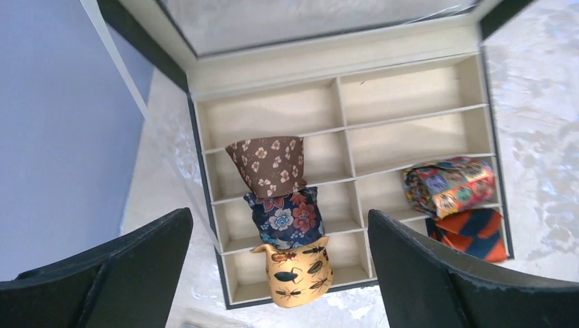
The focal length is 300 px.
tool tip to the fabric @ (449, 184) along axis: 109 mm
